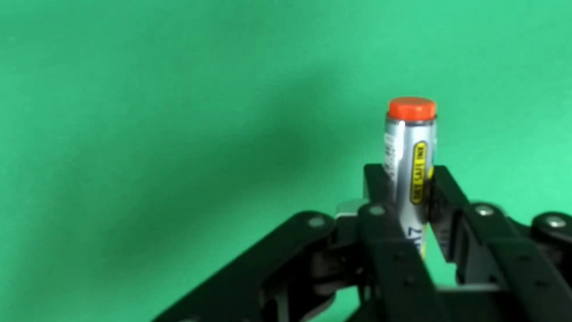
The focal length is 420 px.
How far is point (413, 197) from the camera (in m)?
0.156
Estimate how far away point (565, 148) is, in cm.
28.3
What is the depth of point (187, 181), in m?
0.268
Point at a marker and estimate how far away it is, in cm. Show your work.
Position in the image: (413, 137)
Edges: (388, 176), (430, 176)
Size in the image = 430 - 388 = 42 px
Real size ~ 1.6 cm
Depth = focal length * real size / size in the image = 420 * 1.6 / 42 = 16.0 cm
